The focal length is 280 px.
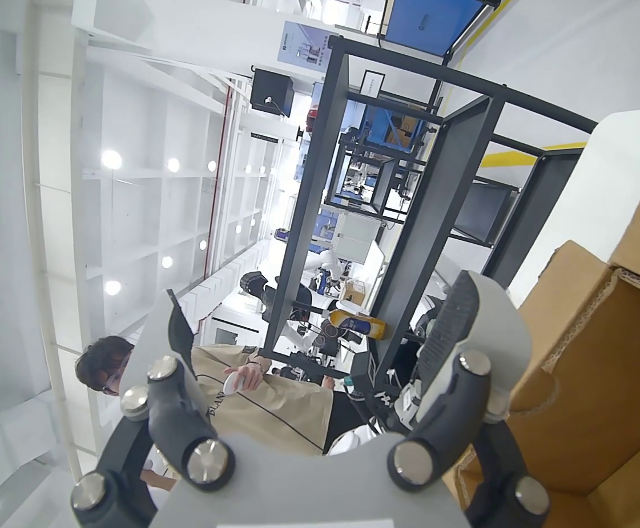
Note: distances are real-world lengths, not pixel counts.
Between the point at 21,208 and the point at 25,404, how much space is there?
2652 millimetres

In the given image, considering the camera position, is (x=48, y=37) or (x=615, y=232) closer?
(x=615, y=232)

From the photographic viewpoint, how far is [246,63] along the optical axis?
3411 mm

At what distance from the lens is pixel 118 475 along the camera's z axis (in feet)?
0.21

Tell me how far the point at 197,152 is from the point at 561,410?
231.88 inches

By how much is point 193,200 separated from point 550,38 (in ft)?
17.99

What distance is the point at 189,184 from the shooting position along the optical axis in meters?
5.21

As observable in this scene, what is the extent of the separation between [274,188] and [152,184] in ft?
7.11

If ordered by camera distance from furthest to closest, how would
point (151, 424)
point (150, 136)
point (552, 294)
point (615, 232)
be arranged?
point (150, 136), point (615, 232), point (552, 294), point (151, 424)

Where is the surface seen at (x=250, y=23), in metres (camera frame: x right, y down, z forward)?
(-0.869, -2.974, 3.245)

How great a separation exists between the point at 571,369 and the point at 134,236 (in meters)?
5.36

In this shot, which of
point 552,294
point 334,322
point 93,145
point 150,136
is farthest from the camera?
point 150,136

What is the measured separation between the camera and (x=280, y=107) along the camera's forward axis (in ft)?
12.28

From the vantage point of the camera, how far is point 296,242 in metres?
0.67

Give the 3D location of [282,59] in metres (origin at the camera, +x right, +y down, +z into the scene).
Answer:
(-0.486, -2.563, 3.348)

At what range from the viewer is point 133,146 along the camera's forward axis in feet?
13.45

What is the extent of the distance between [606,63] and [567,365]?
1791 mm

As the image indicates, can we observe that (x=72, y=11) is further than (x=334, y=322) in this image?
Yes

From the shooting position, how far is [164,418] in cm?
6.6

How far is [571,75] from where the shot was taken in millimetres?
1322

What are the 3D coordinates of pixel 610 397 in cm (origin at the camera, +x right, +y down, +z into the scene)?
(22.3, 10.3, 19.0)

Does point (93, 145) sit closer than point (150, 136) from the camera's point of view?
Yes

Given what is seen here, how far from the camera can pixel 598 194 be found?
1.175 ft
